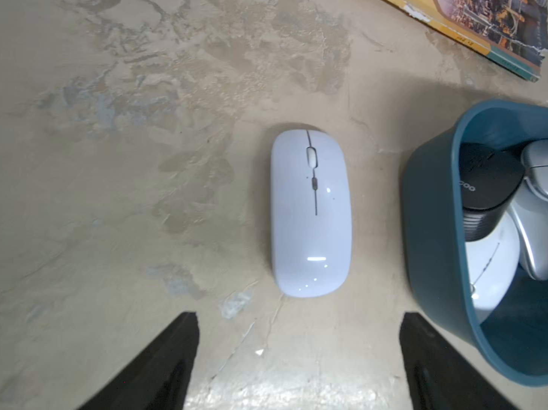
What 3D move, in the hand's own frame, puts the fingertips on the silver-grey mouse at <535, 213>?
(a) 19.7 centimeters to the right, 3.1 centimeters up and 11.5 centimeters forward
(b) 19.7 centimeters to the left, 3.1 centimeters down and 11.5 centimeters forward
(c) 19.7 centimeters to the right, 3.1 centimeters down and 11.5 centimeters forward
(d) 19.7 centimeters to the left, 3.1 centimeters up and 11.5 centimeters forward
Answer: (c)
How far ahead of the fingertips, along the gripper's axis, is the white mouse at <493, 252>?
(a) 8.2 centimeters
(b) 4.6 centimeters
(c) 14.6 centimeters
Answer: (a)
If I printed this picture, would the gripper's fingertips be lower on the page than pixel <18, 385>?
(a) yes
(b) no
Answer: (b)
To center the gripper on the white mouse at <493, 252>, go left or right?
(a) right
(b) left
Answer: (a)
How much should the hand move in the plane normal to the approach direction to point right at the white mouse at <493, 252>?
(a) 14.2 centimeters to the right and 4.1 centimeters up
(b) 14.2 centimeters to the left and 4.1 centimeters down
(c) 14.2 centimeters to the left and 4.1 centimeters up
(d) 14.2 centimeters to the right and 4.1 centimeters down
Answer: (d)
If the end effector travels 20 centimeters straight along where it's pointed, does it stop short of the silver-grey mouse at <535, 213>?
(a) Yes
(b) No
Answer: (b)
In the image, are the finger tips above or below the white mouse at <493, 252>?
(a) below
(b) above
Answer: (a)
